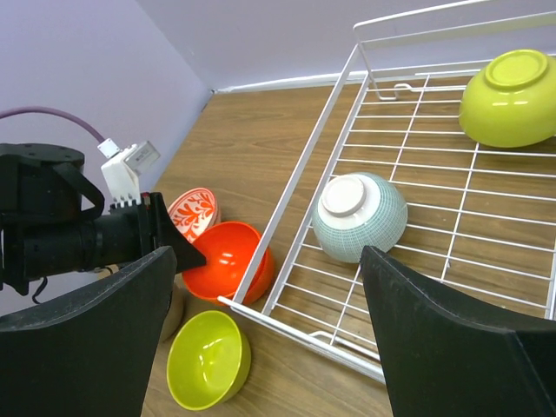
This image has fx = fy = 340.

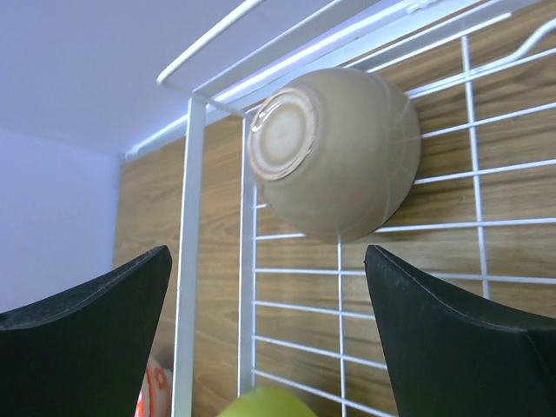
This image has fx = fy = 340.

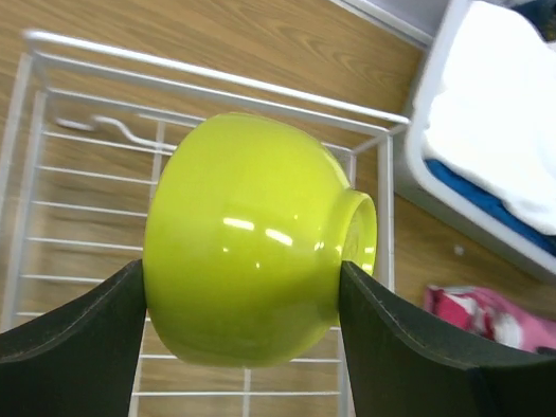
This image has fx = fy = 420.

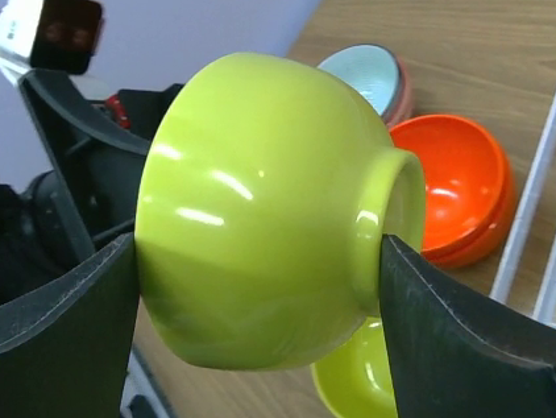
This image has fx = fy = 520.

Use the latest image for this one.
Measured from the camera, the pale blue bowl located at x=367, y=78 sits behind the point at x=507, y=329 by 407 millimetres.
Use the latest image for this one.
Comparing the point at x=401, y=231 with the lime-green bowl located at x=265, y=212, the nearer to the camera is the lime-green bowl located at x=265, y=212.
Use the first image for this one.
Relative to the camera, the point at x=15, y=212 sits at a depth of 286 millimetres.
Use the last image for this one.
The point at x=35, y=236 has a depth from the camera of 271 millimetres.
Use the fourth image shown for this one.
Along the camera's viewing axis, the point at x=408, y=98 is 451 millimetres out.
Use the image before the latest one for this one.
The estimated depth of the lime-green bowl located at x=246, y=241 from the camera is 127 millimetres.
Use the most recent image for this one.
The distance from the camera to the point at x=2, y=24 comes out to 248 millimetres.
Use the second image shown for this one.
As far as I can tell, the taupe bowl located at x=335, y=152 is 178 millimetres from the camera.
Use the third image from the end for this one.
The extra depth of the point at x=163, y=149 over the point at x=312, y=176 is 354 millimetres.
